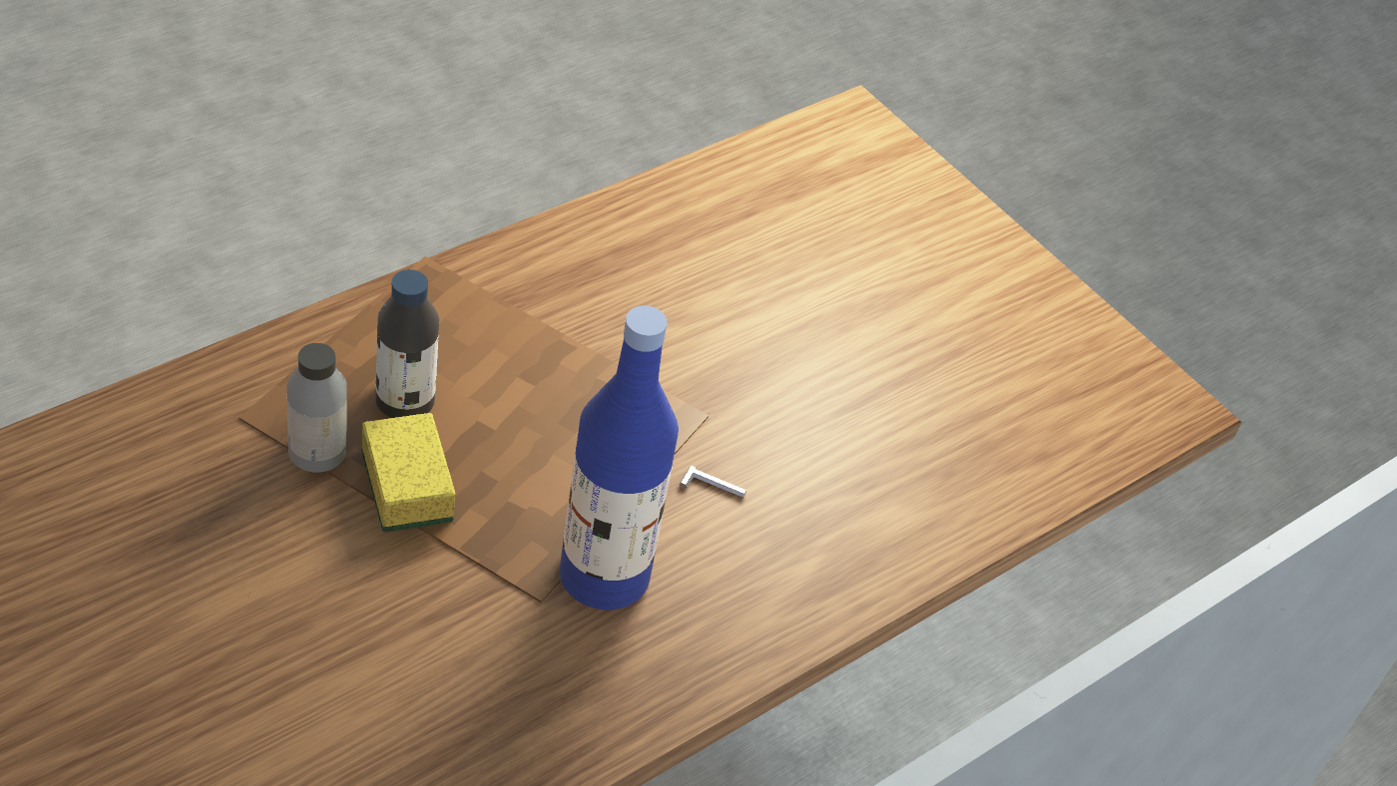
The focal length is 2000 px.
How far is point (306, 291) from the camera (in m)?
2.783
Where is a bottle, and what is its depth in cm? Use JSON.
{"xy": [407, 348], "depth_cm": 168.3}
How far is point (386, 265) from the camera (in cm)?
283.8
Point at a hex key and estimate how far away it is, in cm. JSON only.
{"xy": [710, 481], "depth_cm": 174.7}
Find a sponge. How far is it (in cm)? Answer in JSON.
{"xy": [407, 472], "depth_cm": 166.3}
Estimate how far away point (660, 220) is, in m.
1.972
